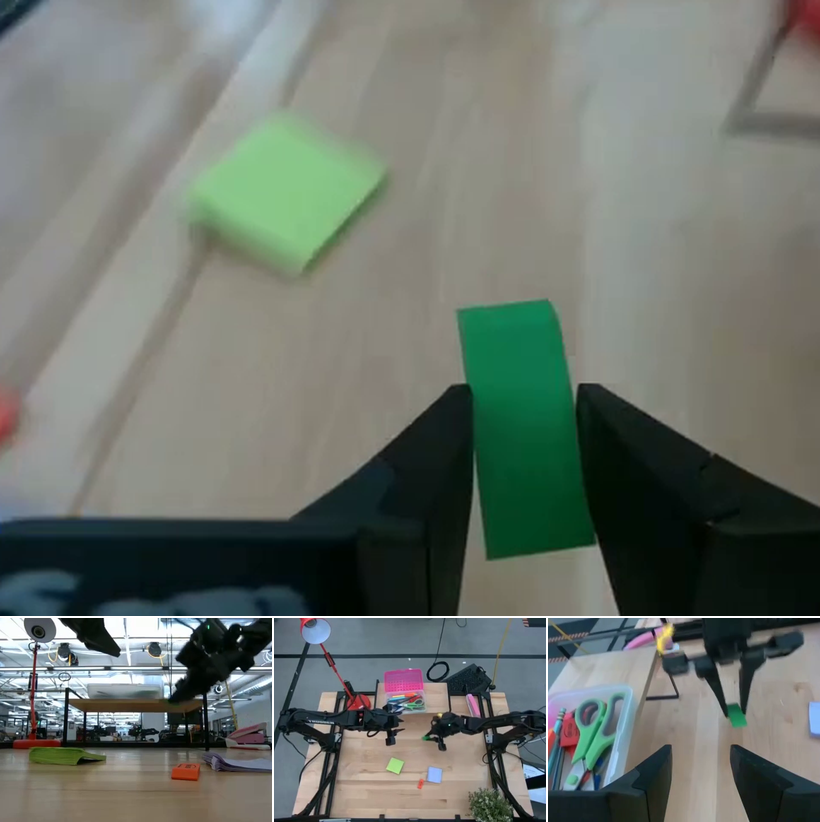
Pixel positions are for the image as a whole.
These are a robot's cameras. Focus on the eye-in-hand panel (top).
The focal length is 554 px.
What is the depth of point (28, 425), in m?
0.23
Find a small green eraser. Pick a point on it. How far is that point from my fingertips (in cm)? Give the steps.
Where the fingertips would meet: at (521, 404), depth ≈ 10.9 cm
Small green eraser: at (520, 425), depth ≈ 10.5 cm
Ahead = object depth − fingertip depth = 10.5 − 10.9 = -0.4 cm
Right of the fingertips ≈ -0.1 cm
Down from the fingertips ≈ 0.3 cm
Straight-line distance = √(ahead² + right² + down²) = √((-0.4)² + (-0.1)² + 0.3²) = 0.5 cm
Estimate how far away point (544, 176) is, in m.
0.31
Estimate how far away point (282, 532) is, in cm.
3.5
